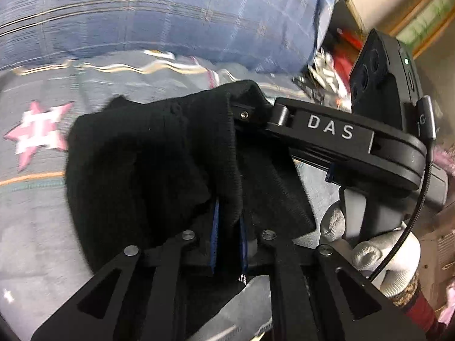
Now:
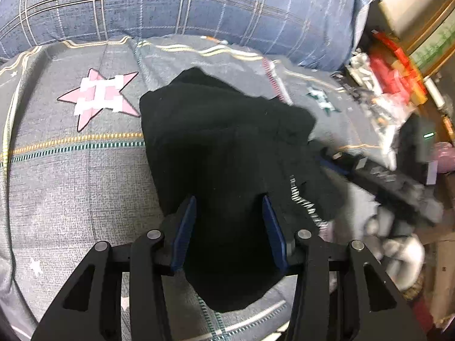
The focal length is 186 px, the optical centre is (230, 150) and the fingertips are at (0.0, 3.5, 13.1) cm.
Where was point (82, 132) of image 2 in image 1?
[23, 172]
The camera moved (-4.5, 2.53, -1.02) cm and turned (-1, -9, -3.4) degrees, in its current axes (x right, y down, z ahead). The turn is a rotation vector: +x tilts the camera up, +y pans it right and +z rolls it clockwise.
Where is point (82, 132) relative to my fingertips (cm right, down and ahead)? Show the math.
Match in image 1: (23, 172)
Lens distortion: too large to triangulate
Depth by eye ≈ 13.6 cm
Right of the camera ≈ -14.2 cm
Down from the camera ≈ -1.8 cm
Offset = (right, down, depth) - fingertips = (-14.2, -1.8, 13.6) - (0.0, 3.5, 13.1) = (-14.2, -5.3, 0.5) cm
Between the fingers? no
